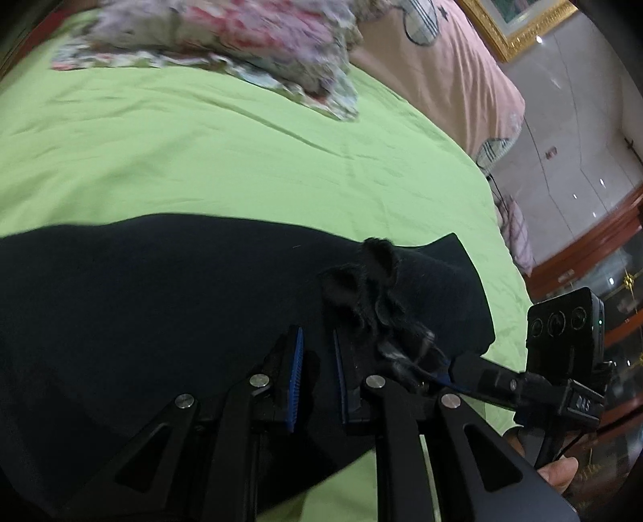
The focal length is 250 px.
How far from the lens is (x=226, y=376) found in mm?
98

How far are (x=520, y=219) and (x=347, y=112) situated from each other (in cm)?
144.5

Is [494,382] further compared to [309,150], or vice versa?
[309,150]

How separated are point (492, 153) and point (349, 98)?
2.022 ft

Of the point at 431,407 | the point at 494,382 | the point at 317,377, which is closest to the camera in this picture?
the point at 431,407

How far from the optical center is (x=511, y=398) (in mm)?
84

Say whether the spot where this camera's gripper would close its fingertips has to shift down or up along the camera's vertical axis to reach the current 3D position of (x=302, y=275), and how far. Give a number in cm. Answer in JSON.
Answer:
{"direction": "up", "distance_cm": 3.2}

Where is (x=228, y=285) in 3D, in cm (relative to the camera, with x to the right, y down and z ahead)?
(-4.1, 0.7, 10.9)

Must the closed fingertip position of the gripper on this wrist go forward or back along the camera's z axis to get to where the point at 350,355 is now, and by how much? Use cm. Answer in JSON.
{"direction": "back", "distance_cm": 4.3}

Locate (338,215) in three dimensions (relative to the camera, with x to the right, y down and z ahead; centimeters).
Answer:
(2.0, -4.9, 22.0)

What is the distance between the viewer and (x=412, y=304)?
0.142 m

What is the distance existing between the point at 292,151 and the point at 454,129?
0.555 meters

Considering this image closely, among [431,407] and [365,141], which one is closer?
[431,407]

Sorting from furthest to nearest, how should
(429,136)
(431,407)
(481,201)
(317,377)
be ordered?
(481,201) > (429,136) > (317,377) > (431,407)

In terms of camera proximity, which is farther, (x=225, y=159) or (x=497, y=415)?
(x=497, y=415)

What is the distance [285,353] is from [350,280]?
0.215ft

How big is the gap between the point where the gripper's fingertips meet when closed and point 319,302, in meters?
0.019

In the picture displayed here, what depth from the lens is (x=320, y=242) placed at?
0.485 feet

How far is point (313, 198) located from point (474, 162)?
72.7cm

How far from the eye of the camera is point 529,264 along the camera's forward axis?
45.49 inches

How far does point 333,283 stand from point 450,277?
8.9 cm

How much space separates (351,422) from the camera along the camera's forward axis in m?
0.062

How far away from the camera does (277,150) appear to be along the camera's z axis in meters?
0.212

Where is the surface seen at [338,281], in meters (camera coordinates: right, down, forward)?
(0.013, 0.007, 0.144)

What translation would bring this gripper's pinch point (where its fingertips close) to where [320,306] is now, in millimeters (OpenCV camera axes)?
(3, -14, 10)

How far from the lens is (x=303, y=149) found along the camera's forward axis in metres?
0.236

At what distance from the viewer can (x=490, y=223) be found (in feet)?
1.769
